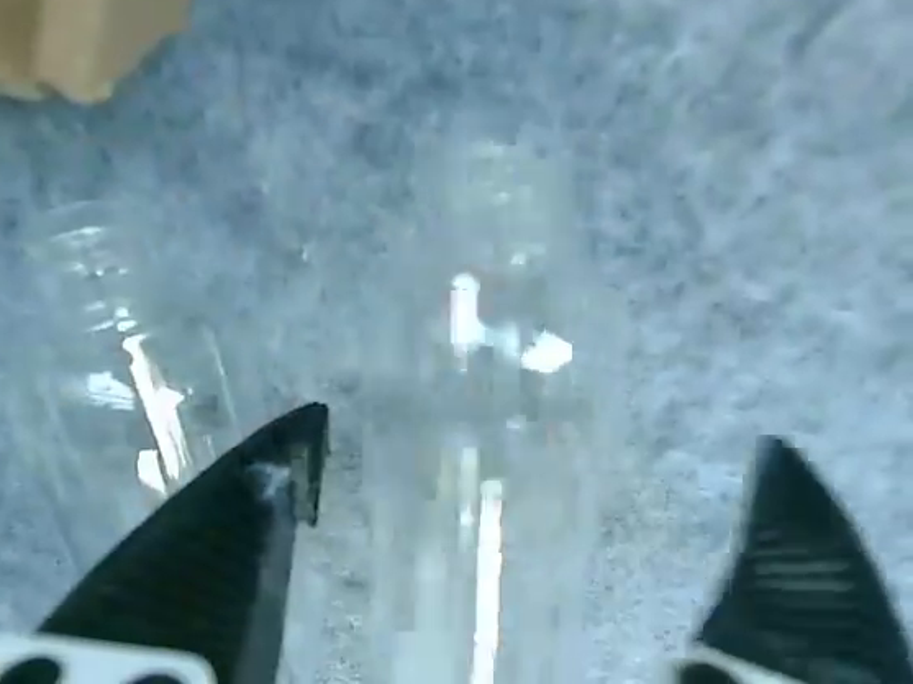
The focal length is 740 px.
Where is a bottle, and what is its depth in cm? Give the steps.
Position in the image: (484, 471)
Edge pixels: (403, 402), (614, 431)
Span in the image = √((614 - 403)² + (431 - 402)²) = 213 px
Actual span ≈ 4.4 cm
Depth = focal length × actual span / span in the image = 740 × 4.4 / 213 = 15.3 cm
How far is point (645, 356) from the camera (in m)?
0.14
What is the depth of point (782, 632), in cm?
7.8
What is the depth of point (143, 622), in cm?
7.9
